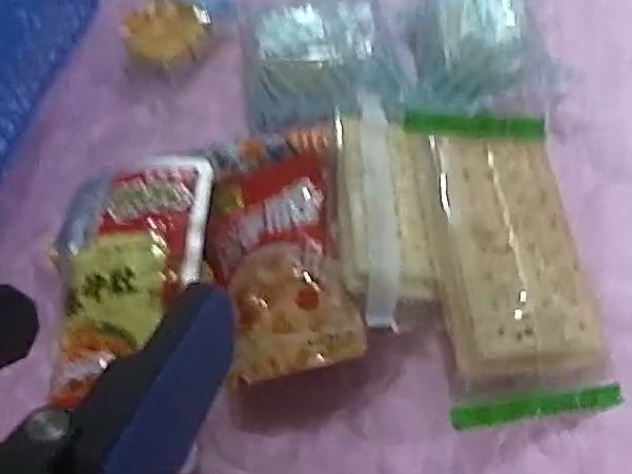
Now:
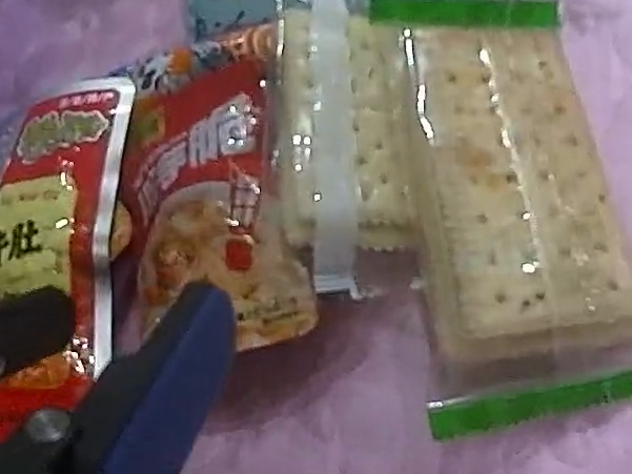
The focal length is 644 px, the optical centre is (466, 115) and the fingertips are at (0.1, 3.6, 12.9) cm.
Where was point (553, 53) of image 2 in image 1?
[540, 158]
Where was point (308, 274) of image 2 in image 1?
[361, 314]
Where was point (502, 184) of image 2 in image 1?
[503, 253]
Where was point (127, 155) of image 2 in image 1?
[210, 220]
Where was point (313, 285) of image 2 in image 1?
[365, 321]
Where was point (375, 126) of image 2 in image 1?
[410, 208]
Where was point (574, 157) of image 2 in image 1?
[554, 234]
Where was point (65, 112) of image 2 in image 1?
[151, 182]
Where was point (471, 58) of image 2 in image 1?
[480, 160]
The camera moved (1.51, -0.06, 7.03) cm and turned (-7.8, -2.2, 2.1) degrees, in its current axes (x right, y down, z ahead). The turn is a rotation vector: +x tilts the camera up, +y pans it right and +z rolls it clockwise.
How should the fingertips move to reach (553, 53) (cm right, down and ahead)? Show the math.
Match in image 1: (540, 158)
Lens distortion: small
With the camera's turn undone = (540, 158) rotated by (7.8, 2.2, -2.1) degrees = (565, 67)
Parallax in y = 67 - 53 = 14 px
Pixels from centre = 67 - 115 = -48 px
Depth = (focal length * move down - pixels from centre * move ahead) / parallax = (644 * (-0.06) - (-48) * 7.03) / 14 = (-38.64 - (-337.44)) / 14 = 298.8 / 14 = 21.3 cm
Right of the camera = (x - centre x) * depth / focal length = (553 - 466) * 21.3 / 644 = 2.9 cm
Down from the camera = (y - centre y) * depth / focal length = (53 - 115) * 21.3 / 644 = -2.1 cm
Offset = (right, down, depth) - fingertips = (2.9, -2.1, 21.3) - (0.1, 3.6, 12.9) = (2.8, -5.7, 8.4) cm
Is that point where the fingertips would close? no
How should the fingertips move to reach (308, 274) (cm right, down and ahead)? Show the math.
Match in image 1: (361, 314)
Lens distortion: small
With the camera's turn undone = (361, 314) rotated by (7.8, 2.2, -2.1) degrees = (395, 224)
Parallax in x = 395 - 308 = 87 px
Pixels from centre = 395 - 466 = -71 px
Depth = (focal length * move right - pixels from centre * move ahead) / parallax = (644 * 1.51 - (-71) * 7.03) / 87 = (972.44 - (-499.13)) / 87 = 1471.57 / 87 = 16.9 cm
Right of the camera ~ -4.3 cm
Down from the camera ~ 4.4 cm
Offset = (right, down, depth) - fingertips = (-4.3, 4.4, 16.9) - (0.1, 3.6, 12.9) = (-4.4, 0.8, 4.0) cm
Is that point where the fingertips would close? no
